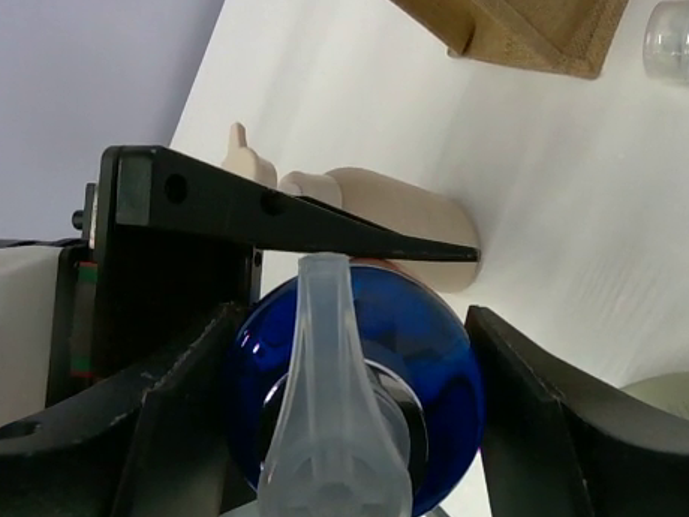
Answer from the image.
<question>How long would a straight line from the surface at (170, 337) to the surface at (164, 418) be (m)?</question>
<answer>0.089 m</answer>
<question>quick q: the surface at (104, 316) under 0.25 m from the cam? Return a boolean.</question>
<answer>True</answer>
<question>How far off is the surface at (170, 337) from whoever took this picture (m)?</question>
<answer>0.175 m</answer>
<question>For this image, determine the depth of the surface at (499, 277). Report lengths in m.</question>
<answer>0.442 m</answer>
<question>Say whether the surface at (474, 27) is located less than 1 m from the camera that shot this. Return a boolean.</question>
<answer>True</answer>
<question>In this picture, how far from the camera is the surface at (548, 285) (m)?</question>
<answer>0.412 m</answer>
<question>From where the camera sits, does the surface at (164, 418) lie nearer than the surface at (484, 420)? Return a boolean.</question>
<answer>True</answer>
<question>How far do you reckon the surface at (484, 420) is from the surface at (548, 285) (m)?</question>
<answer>0.320 m</answer>
